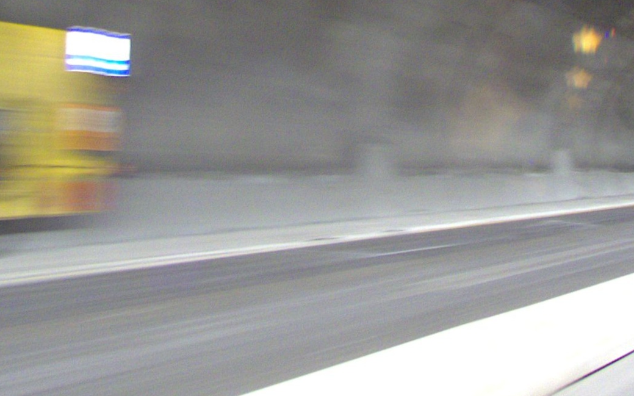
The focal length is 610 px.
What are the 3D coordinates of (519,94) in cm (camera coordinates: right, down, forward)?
(604, -301, 1842)

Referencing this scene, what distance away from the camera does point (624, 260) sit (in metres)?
9.28

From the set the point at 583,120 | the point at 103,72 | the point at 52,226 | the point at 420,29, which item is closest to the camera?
the point at 103,72

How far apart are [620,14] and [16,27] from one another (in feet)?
58.2

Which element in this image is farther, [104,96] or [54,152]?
[104,96]

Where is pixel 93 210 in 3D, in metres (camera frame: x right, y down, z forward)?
(-3.37, 0.19, 8.93)

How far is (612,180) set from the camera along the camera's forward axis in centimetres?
2386

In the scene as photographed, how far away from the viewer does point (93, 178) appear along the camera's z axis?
9.30m

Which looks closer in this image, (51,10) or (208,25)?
(51,10)

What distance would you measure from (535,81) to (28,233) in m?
15.4

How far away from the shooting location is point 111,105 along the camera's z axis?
31.5 feet

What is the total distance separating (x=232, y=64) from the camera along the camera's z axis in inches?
434

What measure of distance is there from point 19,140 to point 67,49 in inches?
54.8

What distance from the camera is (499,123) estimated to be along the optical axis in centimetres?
1808

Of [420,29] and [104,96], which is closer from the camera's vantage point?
[104,96]

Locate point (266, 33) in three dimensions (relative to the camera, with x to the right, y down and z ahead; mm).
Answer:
(-953, -2987, 11271)

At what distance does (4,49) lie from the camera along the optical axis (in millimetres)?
7638

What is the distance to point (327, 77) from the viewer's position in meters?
12.8

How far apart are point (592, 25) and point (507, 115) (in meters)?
3.74

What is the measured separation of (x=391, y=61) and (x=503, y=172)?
240 inches

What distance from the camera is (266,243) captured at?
10.0 meters

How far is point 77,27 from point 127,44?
893 mm

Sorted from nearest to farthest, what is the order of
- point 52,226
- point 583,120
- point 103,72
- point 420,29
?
1. point 103,72
2. point 52,226
3. point 420,29
4. point 583,120
